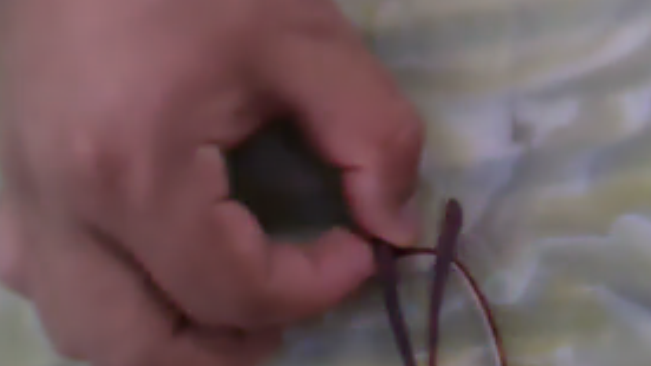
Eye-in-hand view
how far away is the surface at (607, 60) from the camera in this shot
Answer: 0.278 meters
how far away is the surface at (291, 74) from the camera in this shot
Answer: 0.245 meters
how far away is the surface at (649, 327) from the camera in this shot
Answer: 0.273 meters
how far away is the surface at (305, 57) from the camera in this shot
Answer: 0.245 meters
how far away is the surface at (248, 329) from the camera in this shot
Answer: 0.264 meters
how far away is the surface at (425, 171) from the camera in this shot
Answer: 0.290 meters
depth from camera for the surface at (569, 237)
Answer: 0.279 meters
